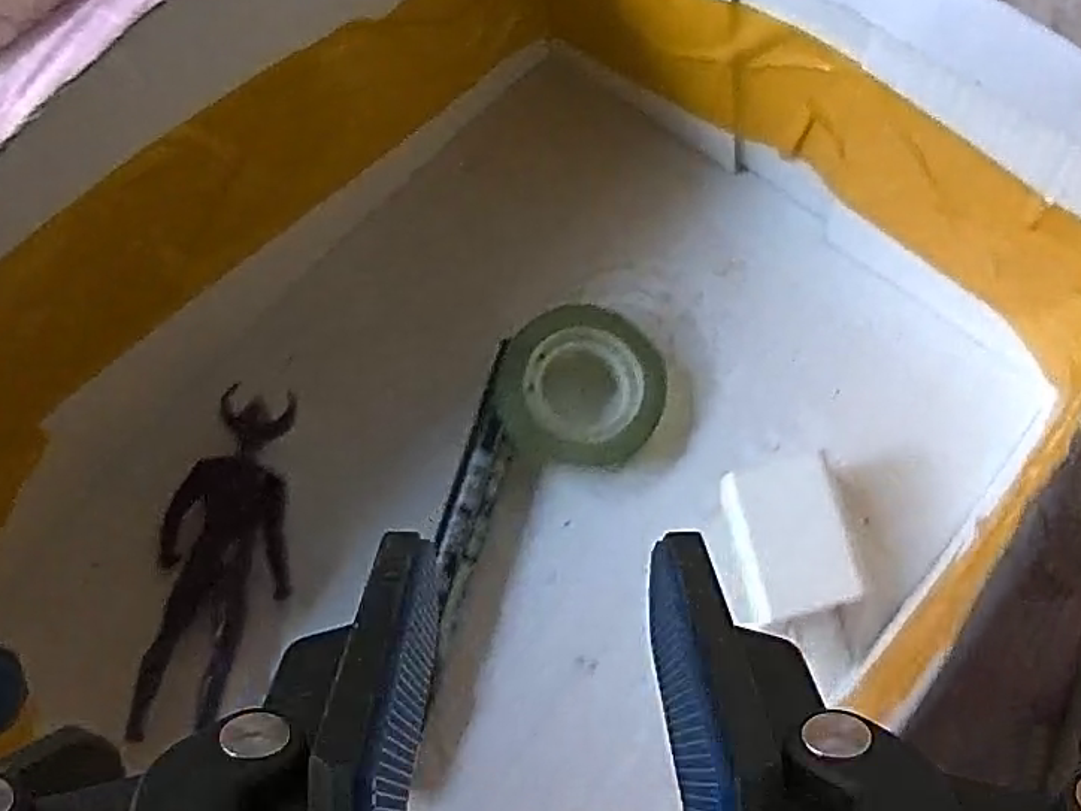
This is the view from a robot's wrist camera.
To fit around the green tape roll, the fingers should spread 1.9 in.
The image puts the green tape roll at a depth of 10.5 in.
